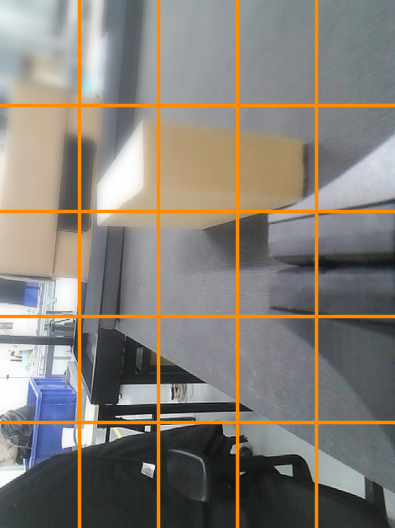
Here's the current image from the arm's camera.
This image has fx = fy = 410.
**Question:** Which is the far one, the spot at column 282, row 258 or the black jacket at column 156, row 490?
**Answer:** the black jacket at column 156, row 490

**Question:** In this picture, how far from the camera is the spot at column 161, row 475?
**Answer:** about 98.3 cm

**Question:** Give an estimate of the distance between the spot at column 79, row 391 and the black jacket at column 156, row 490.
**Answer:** about 77.2 cm

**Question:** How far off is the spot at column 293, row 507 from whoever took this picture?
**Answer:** about 86.9 cm

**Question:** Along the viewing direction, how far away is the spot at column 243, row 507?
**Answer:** about 96.7 cm

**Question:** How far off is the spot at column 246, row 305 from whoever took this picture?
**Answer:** about 44.9 cm

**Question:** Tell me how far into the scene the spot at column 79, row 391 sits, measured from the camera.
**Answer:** about 165.3 cm

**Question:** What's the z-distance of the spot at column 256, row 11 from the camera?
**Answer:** about 48.5 cm

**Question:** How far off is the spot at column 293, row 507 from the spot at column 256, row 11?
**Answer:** about 90.0 cm

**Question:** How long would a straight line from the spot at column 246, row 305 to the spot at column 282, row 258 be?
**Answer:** about 35.4 cm

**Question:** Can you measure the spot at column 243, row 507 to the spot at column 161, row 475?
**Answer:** about 20.5 cm

